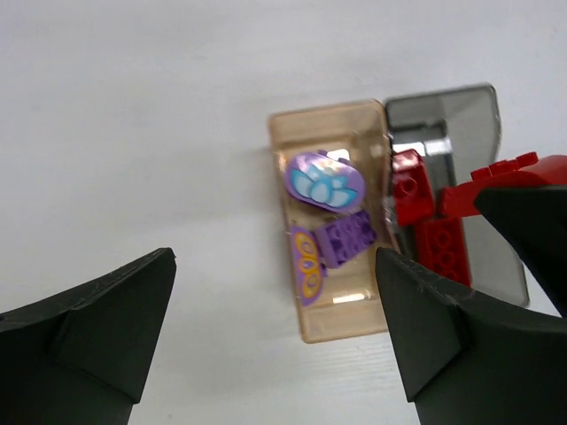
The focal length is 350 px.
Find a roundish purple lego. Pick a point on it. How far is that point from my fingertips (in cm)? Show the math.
Where the fingertips would meet: at (272, 255), depth ≈ 14.9 cm
Roundish purple lego: at (328, 183), depth ≈ 26.7 cm
Ahead = object depth - fingertip depth = 26.7 - 14.9 = 11.8 cm
Right of the fingertips ≈ 3.8 cm
Down from the fingertips ≈ -4.2 cm
Total distance = √(ahead² + right² + down²) = √(11.8² + 3.8² + (-4.2)²) = 13.1 cm
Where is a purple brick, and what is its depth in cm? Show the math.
Pixel: (343, 238)
Opposite edges: (338, 218), (354, 256)
Size in the image = √((354 - 338)² + (256 - 218)²) = 41 px
Actual size ≈ 3.1 cm
Distance = focal length × actual size / size in the image = 350 × 3.1 / 41 = 26.5 cm
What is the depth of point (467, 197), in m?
0.185
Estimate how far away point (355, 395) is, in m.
0.299
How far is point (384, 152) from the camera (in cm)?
24.2
